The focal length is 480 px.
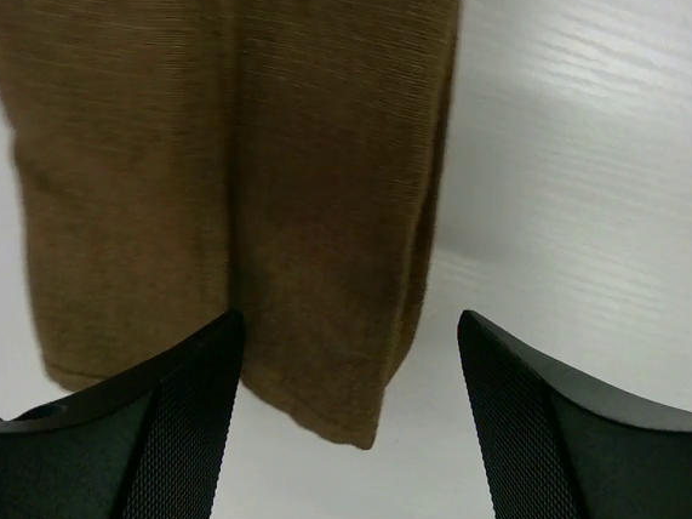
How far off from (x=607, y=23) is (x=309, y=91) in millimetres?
89

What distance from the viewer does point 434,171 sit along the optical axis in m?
0.156

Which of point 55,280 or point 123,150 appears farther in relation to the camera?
point 55,280

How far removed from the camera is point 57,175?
173 millimetres

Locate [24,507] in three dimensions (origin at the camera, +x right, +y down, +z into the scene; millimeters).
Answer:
(-39, 30, 58)

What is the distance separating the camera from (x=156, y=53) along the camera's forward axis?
14.8 centimetres

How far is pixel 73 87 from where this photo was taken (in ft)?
0.520

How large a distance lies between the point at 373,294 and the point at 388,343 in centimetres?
2.0

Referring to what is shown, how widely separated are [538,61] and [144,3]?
0.120 m

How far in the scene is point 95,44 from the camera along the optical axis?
15.2 centimetres

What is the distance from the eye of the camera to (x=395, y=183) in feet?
0.487

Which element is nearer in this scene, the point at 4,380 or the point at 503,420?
the point at 503,420

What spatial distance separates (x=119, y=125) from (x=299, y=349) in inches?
3.99

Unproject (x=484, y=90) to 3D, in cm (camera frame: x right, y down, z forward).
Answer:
(4.4, -5.4, 15.0)

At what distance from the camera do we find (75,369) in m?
0.207

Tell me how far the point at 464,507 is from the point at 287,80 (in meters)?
0.212

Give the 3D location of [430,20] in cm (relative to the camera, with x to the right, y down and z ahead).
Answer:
(2.3, -6.5, 12.9)

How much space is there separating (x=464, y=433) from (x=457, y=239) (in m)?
0.095

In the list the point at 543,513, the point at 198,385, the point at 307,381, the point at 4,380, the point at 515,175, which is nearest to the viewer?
the point at 543,513

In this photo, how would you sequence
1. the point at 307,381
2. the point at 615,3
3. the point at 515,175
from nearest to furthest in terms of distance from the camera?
1. the point at 615,3
2. the point at 515,175
3. the point at 307,381

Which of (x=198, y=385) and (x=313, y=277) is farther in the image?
(x=313, y=277)

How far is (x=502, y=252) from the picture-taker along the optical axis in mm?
172

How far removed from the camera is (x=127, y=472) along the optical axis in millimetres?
77
